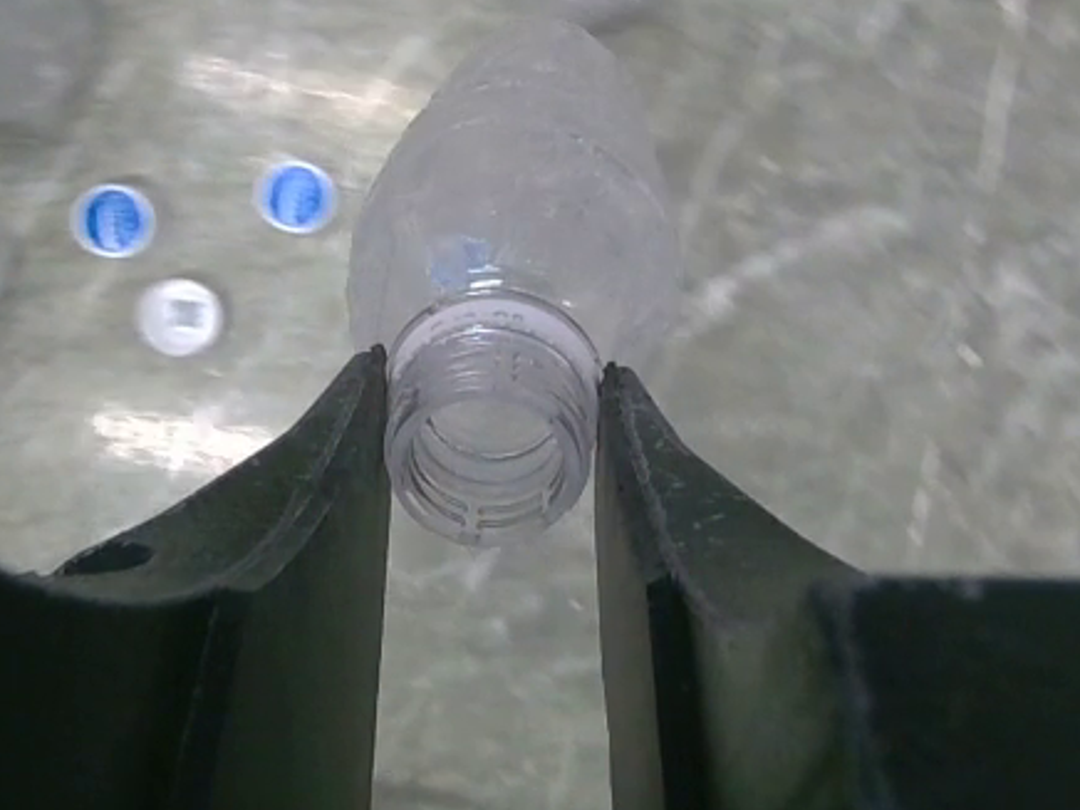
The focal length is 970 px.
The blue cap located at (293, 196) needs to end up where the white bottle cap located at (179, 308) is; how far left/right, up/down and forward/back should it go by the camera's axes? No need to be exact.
5 centimetres to the left, 5 centimetres down, 0 centimetres back.

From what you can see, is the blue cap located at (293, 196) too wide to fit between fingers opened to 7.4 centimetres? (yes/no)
No.

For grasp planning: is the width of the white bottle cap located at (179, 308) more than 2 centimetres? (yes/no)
Yes.

